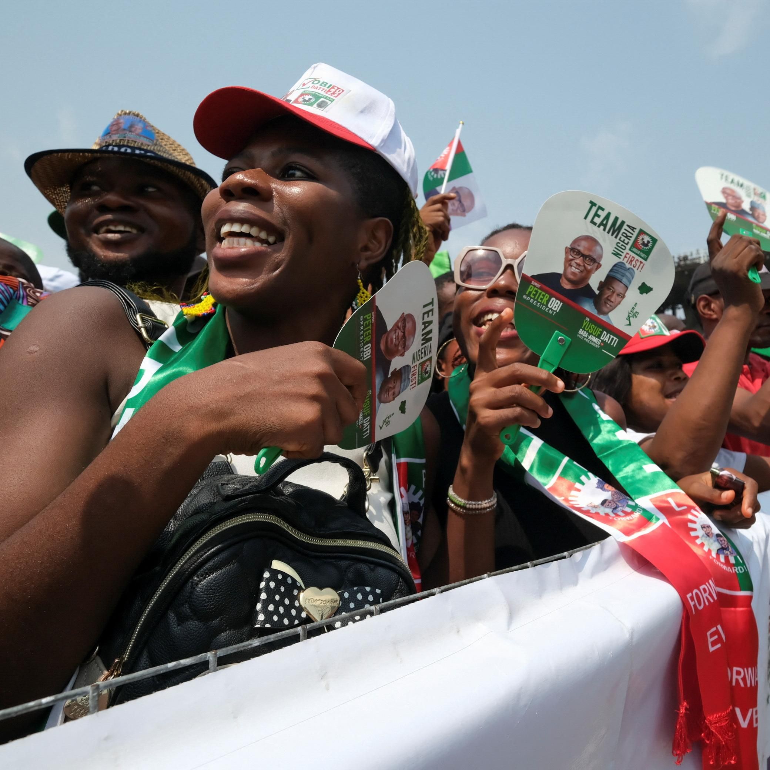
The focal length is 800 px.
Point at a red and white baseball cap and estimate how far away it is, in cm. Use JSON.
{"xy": [315, 107], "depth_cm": 97.9}
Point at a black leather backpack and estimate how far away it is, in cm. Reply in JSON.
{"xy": [249, 571], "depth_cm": 67.5}
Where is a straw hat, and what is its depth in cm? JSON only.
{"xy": [116, 144], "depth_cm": 116.0}
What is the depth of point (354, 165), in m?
1.00
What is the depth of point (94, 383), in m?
0.81
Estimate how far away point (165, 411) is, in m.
0.68
